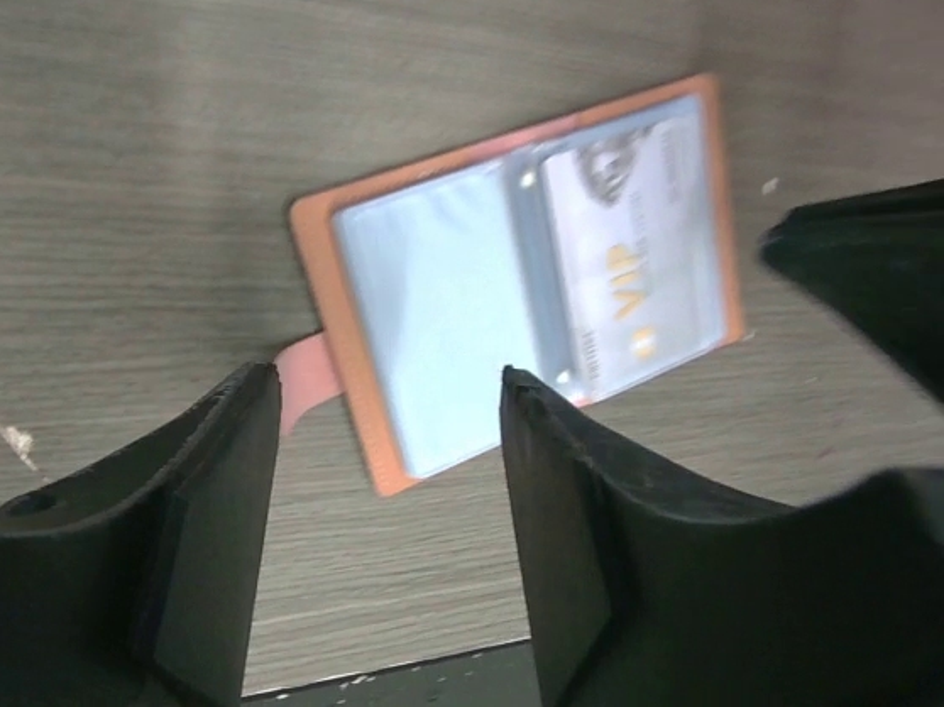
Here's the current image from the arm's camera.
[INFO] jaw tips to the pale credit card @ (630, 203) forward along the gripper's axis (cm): 9
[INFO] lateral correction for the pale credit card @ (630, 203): right
